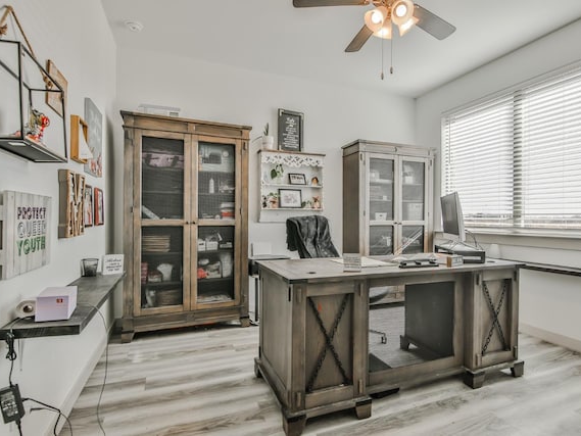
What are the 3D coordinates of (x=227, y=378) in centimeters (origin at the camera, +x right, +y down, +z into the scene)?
(-44, 112, 226)

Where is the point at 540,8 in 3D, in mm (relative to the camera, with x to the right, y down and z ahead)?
(2061, -1723, 2574)

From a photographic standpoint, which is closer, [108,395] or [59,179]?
[59,179]

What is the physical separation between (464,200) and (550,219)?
3.42 ft

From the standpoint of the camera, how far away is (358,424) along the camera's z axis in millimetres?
1750

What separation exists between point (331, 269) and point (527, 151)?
2616 mm

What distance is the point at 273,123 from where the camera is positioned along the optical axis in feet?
12.9

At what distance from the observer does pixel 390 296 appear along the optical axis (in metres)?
4.05

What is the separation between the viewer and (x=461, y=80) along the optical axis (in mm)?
3905

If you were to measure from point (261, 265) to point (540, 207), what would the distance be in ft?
9.06

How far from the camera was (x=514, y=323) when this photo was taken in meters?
2.25

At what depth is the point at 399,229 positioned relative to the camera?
13.4 feet

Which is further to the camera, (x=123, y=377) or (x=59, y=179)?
(x=123, y=377)

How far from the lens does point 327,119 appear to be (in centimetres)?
419

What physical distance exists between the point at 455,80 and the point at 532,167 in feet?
5.10

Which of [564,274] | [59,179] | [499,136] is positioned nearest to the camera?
[59,179]

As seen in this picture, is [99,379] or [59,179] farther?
[99,379]

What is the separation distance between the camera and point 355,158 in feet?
13.0

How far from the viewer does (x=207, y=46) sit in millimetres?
3316

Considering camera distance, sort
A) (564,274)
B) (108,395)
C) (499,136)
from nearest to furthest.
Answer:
(108,395) < (564,274) < (499,136)

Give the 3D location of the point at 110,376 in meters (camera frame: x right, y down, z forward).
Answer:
(-1.26, 1.12, 2.31)

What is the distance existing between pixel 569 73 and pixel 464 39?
0.96 meters

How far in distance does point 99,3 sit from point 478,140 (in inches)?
156
